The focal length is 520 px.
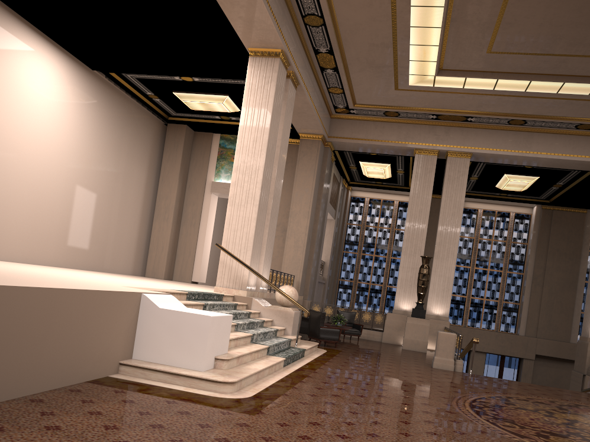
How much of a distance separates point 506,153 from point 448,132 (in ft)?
6.24

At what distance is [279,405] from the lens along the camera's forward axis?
5.47 meters

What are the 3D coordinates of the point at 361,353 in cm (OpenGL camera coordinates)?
(157, -312, -1209)

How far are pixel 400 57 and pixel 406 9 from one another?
214 cm

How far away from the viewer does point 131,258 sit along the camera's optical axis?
17250 mm

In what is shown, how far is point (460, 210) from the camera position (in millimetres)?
16711

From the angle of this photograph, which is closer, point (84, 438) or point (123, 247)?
point (84, 438)

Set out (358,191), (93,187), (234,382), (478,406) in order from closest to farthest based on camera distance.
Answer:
(234,382) < (478,406) < (93,187) < (358,191)

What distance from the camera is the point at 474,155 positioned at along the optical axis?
17.0m

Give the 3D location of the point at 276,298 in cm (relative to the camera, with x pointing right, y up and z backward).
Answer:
(-40, -166, -1114)

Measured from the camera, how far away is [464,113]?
53.0ft

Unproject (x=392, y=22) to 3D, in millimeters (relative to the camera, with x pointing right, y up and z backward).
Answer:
(2107, 4279, -11884)

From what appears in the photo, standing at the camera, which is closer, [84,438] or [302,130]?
[84,438]

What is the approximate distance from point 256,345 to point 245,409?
10.0 ft

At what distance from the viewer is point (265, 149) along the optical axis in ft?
37.6

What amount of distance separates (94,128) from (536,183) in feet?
51.0

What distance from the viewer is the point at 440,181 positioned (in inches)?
826

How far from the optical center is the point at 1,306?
4.12m

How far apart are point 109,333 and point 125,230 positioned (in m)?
11.6

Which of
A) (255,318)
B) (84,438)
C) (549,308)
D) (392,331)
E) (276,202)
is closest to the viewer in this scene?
(84,438)

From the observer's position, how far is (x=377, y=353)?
12.5 meters

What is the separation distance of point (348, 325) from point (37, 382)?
12.1 meters

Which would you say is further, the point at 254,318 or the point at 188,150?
the point at 188,150
